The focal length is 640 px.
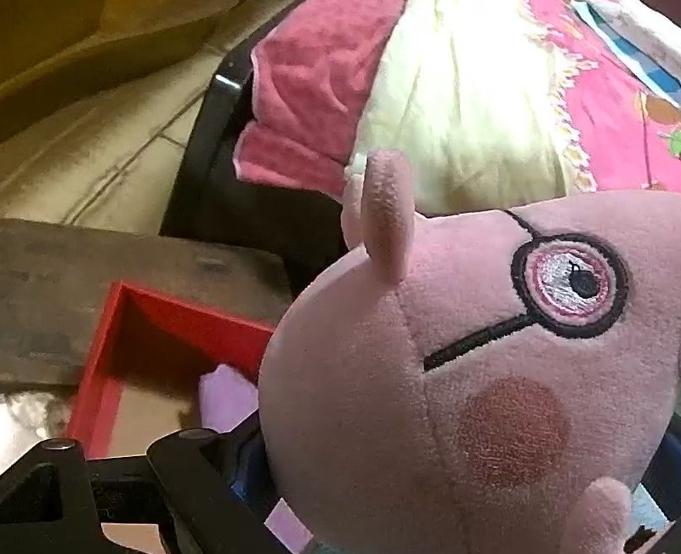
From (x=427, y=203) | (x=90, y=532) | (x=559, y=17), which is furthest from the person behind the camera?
(x=559, y=17)

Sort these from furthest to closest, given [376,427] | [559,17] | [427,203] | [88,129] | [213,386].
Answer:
[88,129] → [559,17] → [427,203] → [213,386] → [376,427]

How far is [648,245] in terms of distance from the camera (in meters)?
0.099

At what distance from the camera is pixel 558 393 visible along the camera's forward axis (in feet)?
0.301

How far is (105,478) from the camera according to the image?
9.3 cm

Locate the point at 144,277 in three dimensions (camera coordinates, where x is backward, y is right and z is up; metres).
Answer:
(-0.477, -0.153, -0.001)

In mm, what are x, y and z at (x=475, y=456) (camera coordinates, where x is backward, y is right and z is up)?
(-91, 20, -27)

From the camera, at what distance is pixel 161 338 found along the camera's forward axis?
389mm

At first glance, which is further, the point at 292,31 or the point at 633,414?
the point at 292,31

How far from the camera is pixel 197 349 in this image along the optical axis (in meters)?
0.396

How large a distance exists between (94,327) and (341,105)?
254 millimetres

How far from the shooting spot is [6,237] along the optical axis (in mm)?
443

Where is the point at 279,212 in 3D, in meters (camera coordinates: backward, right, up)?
(-0.543, -0.053, 0.055)

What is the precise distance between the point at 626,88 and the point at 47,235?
21.16 inches

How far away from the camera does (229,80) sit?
1.583ft

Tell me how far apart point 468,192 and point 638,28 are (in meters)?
0.593

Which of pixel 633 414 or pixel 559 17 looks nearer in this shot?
pixel 633 414

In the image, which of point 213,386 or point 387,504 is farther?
point 213,386

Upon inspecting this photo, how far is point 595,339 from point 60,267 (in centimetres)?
43.5

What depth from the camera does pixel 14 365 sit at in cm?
37.5

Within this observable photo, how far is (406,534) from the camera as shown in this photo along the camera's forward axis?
0.314ft

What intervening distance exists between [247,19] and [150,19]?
481 millimetres

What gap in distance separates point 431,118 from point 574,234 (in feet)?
1.300
